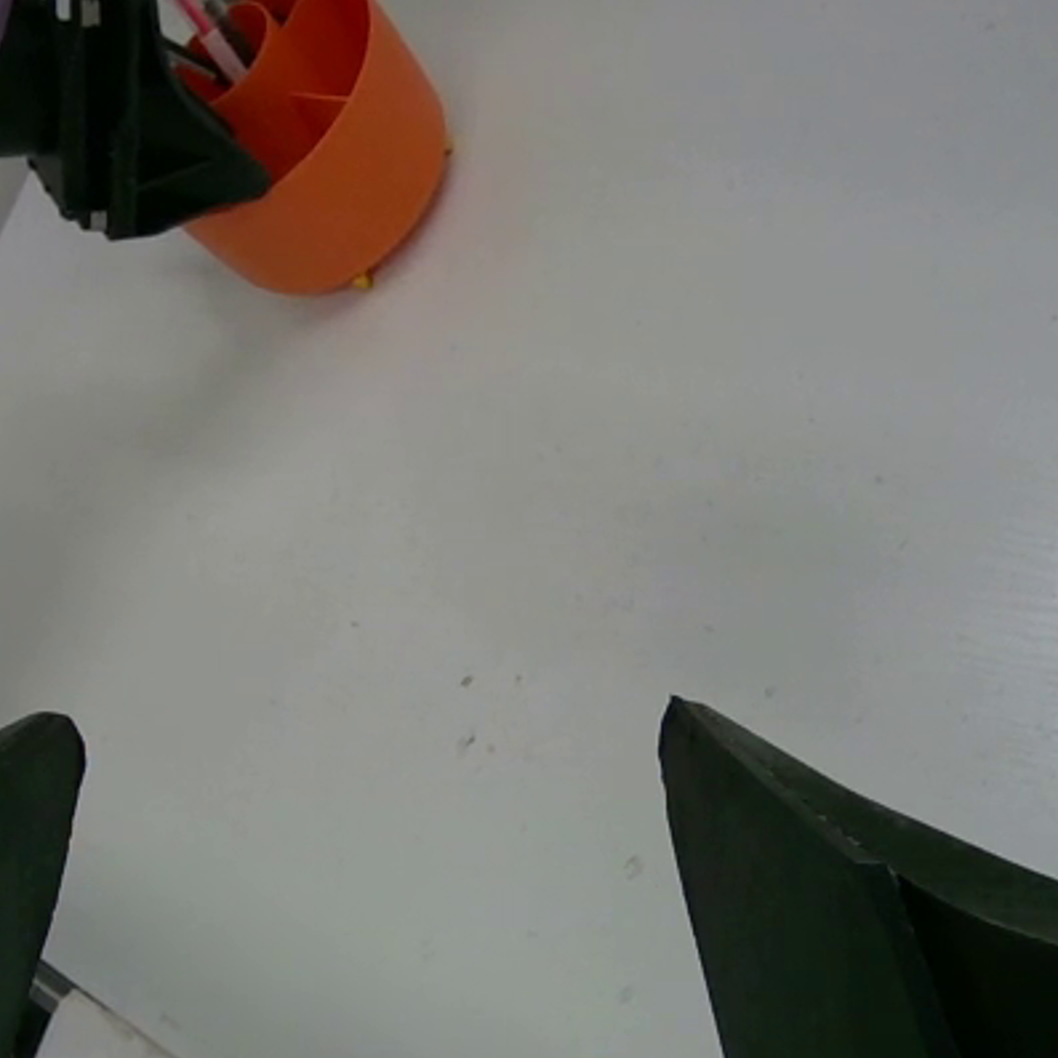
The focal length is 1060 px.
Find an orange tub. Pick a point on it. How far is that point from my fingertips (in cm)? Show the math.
Where the fingertips would meet: pixel (367, 730), depth ~ 14.9 cm
Orange tub: pixel (334, 137), depth ~ 48.1 cm
Ahead = object depth - fingertip depth = 48.1 - 14.9 = 33.2 cm
Right of the fingertips ~ -2.7 cm
Down from the fingertips ~ -22.9 cm
Distance = sqrt(ahead**2 + right**2 + down**2) = sqrt(33.2**2 + (-2.7)**2 + (-22.9)**2) = 40.4 cm
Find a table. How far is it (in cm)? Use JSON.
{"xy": [750, 347], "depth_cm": 44.2}
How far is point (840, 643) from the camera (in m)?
0.386
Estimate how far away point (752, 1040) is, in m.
0.111
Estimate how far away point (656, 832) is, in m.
0.400
